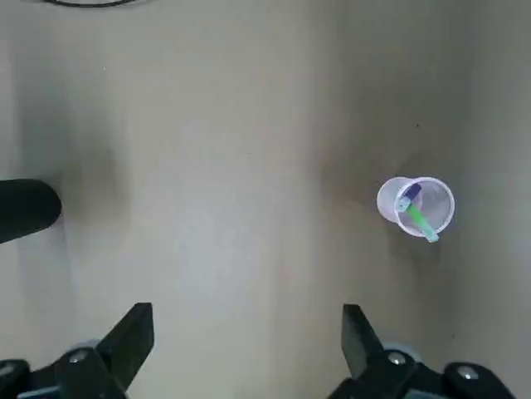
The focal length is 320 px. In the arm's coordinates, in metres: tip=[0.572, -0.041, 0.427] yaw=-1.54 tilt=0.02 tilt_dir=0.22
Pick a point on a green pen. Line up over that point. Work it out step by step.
Green pen: pixel (419, 220)
Spot straight below the gripper: (267, 206)
Offset right in the picture ≈ 0.232 m
Offset up in the picture ≈ -0.011 m
Picture right, in the arm's axes = (cos(yaw), sin(yaw)) = (cos(-1.54), sin(-1.54)) = (0.031, -1.000)
Picture up, in the arm's axes = (-sin(yaw), cos(yaw)) = (1.000, 0.031)
Move = offset right × picture right + offset up × picture up = 0.232 × (0.031, -1.000) + (-0.011) × (1.000, 0.031) = (-0.004, -0.232) m
Target = tip + move = (0.572, -0.041) + (-0.004, -0.232) = (0.568, -0.273) m
Distance to move = √((-0.004)² + (-0.232)²) = 0.232 m
Lined up before moving (within 0.02 m)? 0.232 ≥ 0.02, so no
